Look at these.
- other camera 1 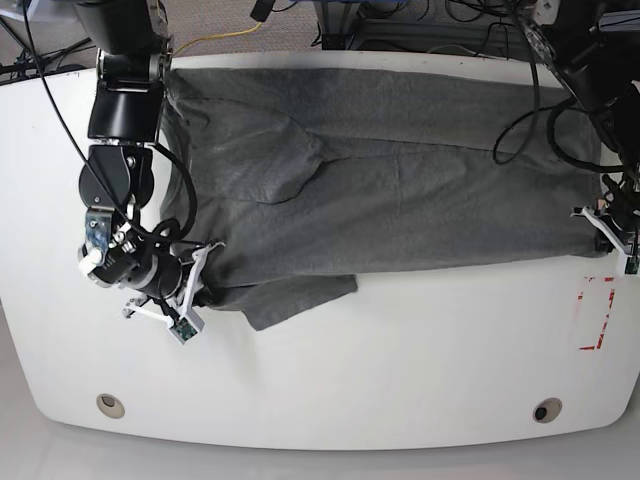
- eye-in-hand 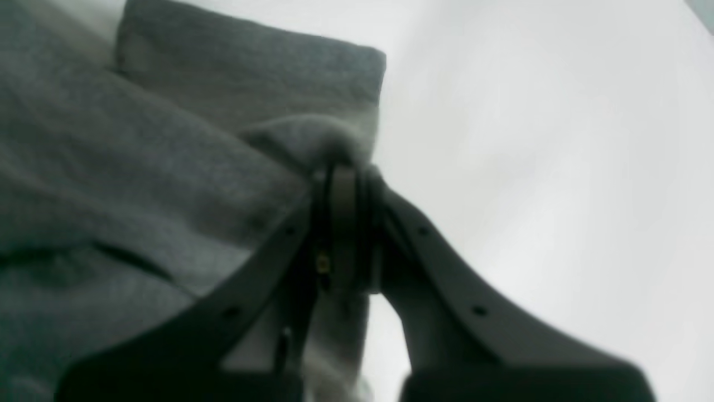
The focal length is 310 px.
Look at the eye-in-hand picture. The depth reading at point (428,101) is 0.235 metres.
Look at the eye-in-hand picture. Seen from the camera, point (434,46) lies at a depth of 0.235 metres.
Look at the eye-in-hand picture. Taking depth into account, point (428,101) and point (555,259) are 0.170 metres apart.
